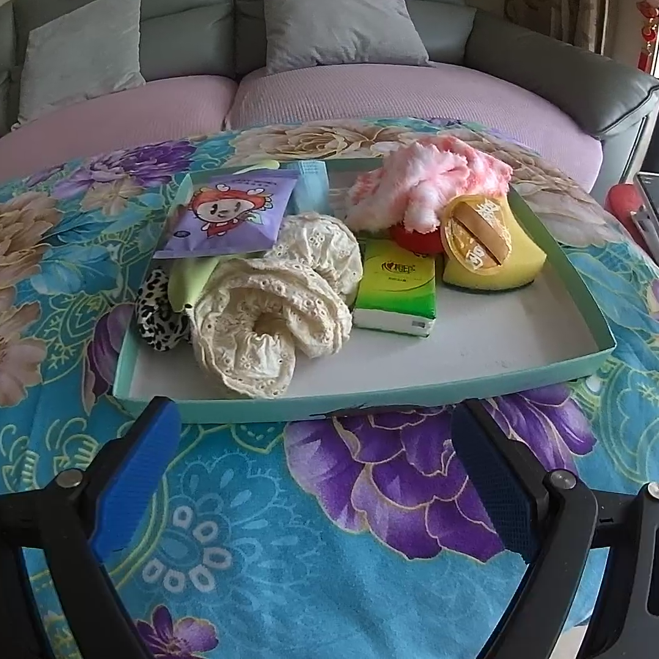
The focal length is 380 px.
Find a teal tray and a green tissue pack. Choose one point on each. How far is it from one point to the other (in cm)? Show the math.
Teal tray: at (581, 293), depth ≈ 21.1 cm
Green tissue pack: at (398, 293), depth ≈ 21.6 cm
Difference across the image ≈ 13.5 cm
Depth difference = 21.6 - 21.1 = 0.5 cm
Straight-line distance = sqrt(difference across the image^2 + depth difference^2) = sqrt(13.5^2 + 0.5^2) = 13.5 cm
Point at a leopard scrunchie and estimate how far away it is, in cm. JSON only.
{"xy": [159, 314], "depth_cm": 19.9}
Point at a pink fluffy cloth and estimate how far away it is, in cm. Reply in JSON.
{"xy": [428, 176], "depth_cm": 21.3}
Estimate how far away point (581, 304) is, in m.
0.211
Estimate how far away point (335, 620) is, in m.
0.116
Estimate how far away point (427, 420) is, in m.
0.186
